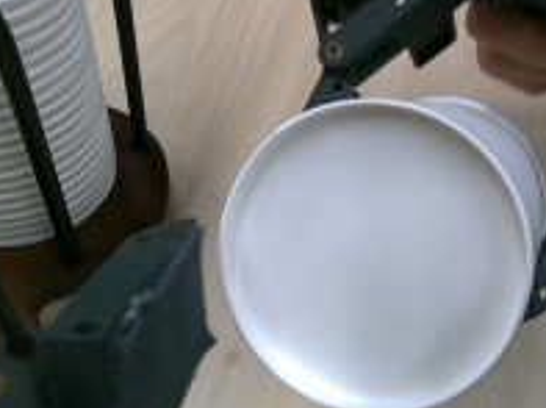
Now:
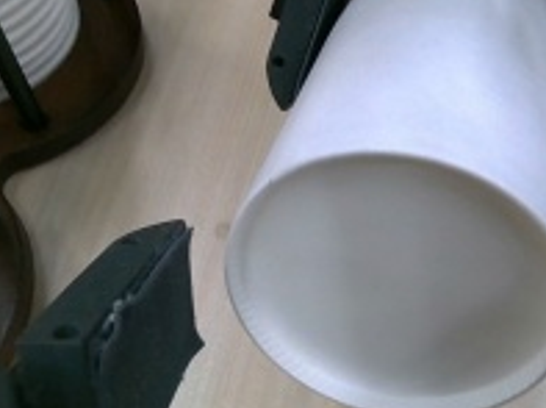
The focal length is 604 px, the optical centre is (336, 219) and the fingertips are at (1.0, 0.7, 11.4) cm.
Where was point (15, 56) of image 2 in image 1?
[66, 205]
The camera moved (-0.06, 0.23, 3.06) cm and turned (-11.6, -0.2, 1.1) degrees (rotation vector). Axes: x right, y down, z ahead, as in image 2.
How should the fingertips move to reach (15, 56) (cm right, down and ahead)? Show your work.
In image 1: (66, 205)
Lens distortion: small
With the camera's turn undone = (66, 205) rotated by (11.6, 0.2, -1.1) degrees = (60, 86)
Disparity in x = 60 - 15 = 45 px
Pixels from centre = 60 - 336 = -276 px
Depth = (focal length * move right - pixels from centre * move ahead) / disparity = (604 * (-0.06) - (-276) * 3.06) / 45 = (-36.24 - (-844.56)) / 45 = 808.32 / 45 = 18.0 cm
Right of the camera = (x - centre x) * depth / focal length = (15 - 336) * 18.0 / 604 = -9.6 cm
Down from the camera = (y - centre y) * depth / focal length = (56 - 219) * 18.0 / 604 = -4.9 cm
Offset = (right, down, depth) - fingertips = (-9.6, -4.9, 18.0) - (1.0, 0.7, 11.4) = (-10.6, -5.6, 6.6) cm
Between the fingers? no
